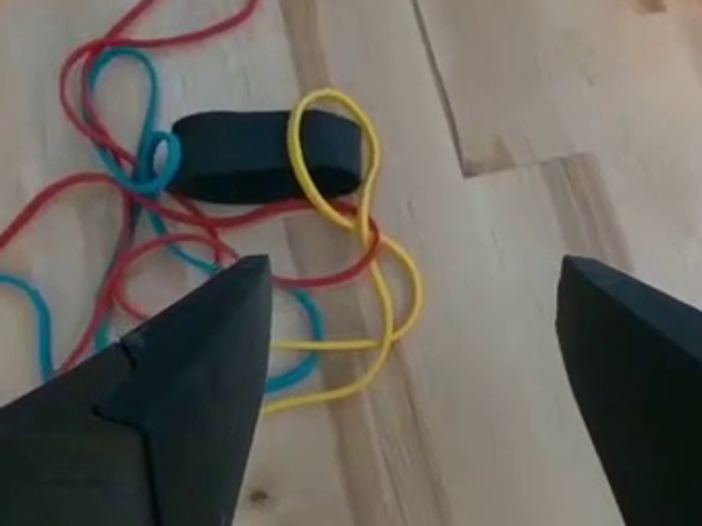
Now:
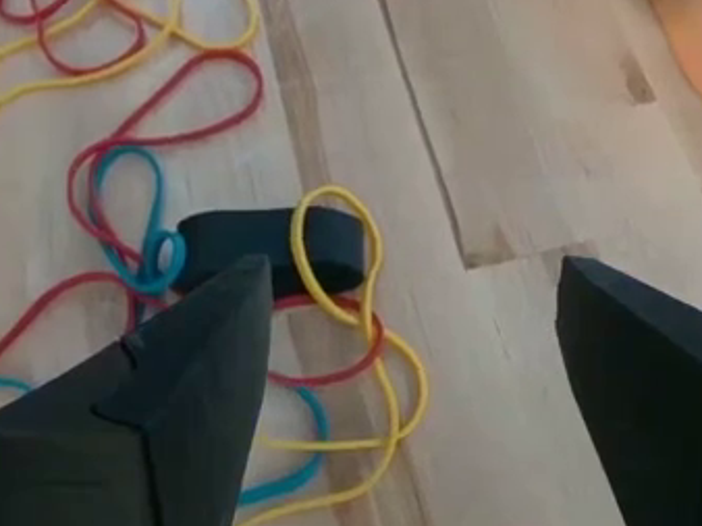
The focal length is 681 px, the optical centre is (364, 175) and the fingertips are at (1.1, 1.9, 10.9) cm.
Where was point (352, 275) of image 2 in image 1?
[349, 180]
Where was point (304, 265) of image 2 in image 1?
[302, 170]
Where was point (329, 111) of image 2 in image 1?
[327, 14]
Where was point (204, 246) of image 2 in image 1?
[199, 149]
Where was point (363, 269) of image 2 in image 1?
[360, 175]
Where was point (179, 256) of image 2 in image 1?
[174, 158]
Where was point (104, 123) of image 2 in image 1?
[97, 23]
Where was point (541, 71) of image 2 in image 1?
out of view
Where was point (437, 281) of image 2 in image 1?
[434, 187]
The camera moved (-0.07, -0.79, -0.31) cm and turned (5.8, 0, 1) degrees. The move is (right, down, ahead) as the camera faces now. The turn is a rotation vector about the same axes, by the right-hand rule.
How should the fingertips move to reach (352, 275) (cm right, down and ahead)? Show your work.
Same point in image 1: (349, 180)
Lens distortion: small
Corrected for the turn = (349, 180) rotated by (-5.8, 0, -1) degrees = (350, 249)
Disparity in y = 249 - 275 = -26 px
Pixels from centre = 249 - 175 = 74 px
Depth = (focal length * move down - pixels from centre * move ahead) / disparity = (681 * (-0.79) - 74 * (-0.31)) / (-26) = (-537.99 - (-22.94)) / (-26) = -515.05 / (-26) = 19.8 cm
Right of the camera = (x - centre x) * depth / focal length = (352 - 364) * 19.8 / 681 = -0.3 cm
Down from the camera = (y - centre y) * depth / focal length = (275 - 175) * 19.8 / 681 = 2.9 cm
Offset = (right, down, depth) - fingertips = (-0.3, 2.9, 19.8) - (1.1, 1.9, 10.9) = (-1.4, 1.0, 8.9) cm
Between the fingers? no
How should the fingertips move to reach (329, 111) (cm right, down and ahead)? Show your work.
Same point in image 1: (327, 14)
Lens distortion: small
Corrected for the turn = (327, 14) rotated by (-5.8, 0, -1) degrees = (326, 86)
Disparity in y = 86 - 111 = -25 px
Pixels from centre = 86 - 175 = -89 px
Depth = (focal length * move down - pixels from centre * move ahead) / disparity = (681 * (-0.79) - (-89) * (-0.31)) / (-25) = (-537.99 - 27.59) / (-25) = -565.58 / (-25) = 22.6 cm
Right of the camera = (x - centre x) * depth / focal length = (329 - 364) * 22.6 / 681 = -1.2 cm
Down from the camera = (y - centre y) * depth / focal length = (111 - 175) * 22.6 / 681 = -2.1 cm
Offset = (right, down, depth) - fingertips = (-1.2, -2.1, 22.6) - (1.1, 1.9, 10.9) = (-2.3, -4.0, 11.7) cm
Between the fingers? no
